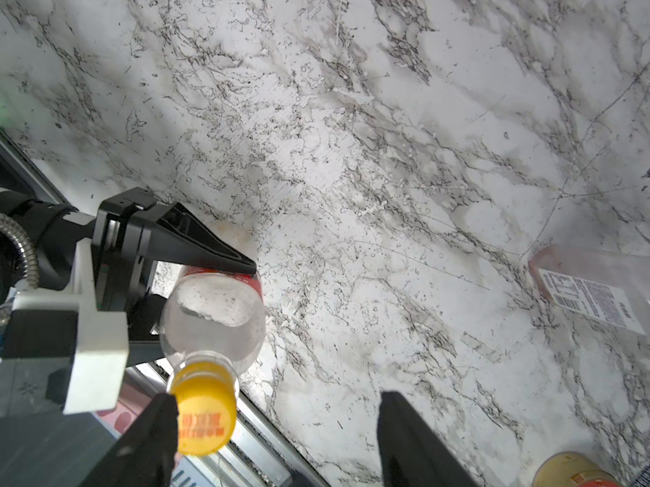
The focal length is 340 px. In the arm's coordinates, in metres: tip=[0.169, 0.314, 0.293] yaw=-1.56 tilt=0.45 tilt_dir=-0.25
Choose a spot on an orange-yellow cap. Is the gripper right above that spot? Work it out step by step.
Orange-yellow cap: at (203, 384)
Going straight down, the gripper lands at: (262, 301)
Offset right in the image ~ -0.028 m
Offset up in the image ~ -0.013 m
Image right, in the arm's axes = (cos(yaw), sin(yaw)) = (cos(-1.56), sin(-1.56)) = (0.011, -1.000)
Image up, in the arm's axes = (-sin(yaw), cos(yaw)) = (1.000, 0.011)
Move = offset right * image right + offset up * image up = -0.028 * (0.011, -1.000) + (-0.013) * (1.000, 0.011) = (-0.013, 0.028) m
New position = tip + move = (0.169, 0.314) + (-0.013, 0.028) = (0.156, 0.342) m
Distance to move = sqrt((-0.013)**2 + 0.028**2) = 0.031 m
Lined up (within 0.02 m)? 0.031 >= 0.02, so no
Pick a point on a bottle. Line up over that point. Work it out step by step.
Bottle: at (216, 303)
Going straight down, the gripper lands at: (262, 301)
Offset right in the image ~ -0.028 m
Offset up in the image ~ 0.003 m
Image right, in the arm's axes = (cos(yaw), sin(yaw)) = (cos(-1.56), sin(-1.56)) = (0.011, -1.000)
Image up, in the arm's axes = (-sin(yaw), cos(yaw)) = (1.000, 0.011)
Move = offset right * image right + offset up * image up = -0.028 * (0.011, -1.000) + 0.003 * (1.000, 0.011) = (0.003, 0.028) m
New position = tip + move = (0.169, 0.314) + (0.003, 0.028) = (0.172, 0.342) m
Distance to move = sqrt(0.003**2 + 0.028**2) = 0.028 m
Lined up to begin with (within 0.02 m)? 0.028 >= 0.02, so no
